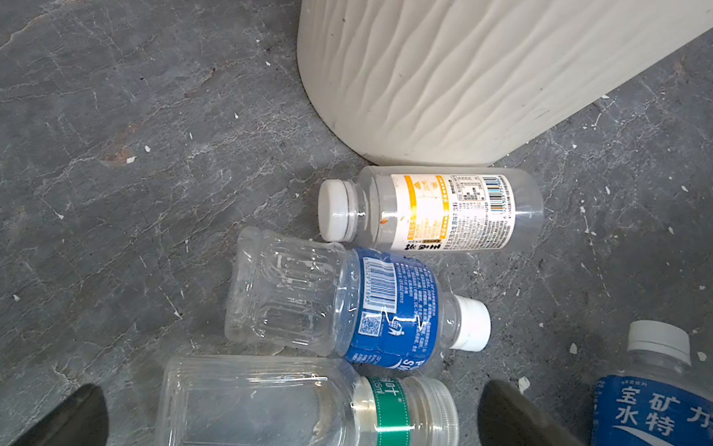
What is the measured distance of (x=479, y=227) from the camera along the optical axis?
269 mm

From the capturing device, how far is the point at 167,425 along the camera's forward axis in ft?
0.569

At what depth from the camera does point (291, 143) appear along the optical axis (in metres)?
0.302

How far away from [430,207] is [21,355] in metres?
0.266

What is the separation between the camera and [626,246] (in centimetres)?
36.9

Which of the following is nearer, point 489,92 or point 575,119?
point 489,92

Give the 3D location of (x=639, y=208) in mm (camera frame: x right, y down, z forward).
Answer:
(247, -14, 388)

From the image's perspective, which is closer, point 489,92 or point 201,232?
point 489,92

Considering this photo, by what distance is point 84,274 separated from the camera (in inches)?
9.02

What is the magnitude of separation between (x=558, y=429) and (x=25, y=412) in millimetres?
266

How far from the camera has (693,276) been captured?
380 mm

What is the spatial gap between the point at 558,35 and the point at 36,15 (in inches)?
14.54

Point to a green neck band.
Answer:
(390, 412)

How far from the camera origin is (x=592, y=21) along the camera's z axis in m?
0.169

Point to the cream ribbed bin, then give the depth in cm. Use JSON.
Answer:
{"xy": [486, 15], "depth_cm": 17.3}

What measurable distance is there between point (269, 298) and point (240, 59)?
0.207 meters

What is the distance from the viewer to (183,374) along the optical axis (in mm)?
182

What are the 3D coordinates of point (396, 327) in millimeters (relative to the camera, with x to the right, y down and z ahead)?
(20, 52, 220)

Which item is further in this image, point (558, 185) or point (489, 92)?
point (558, 185)
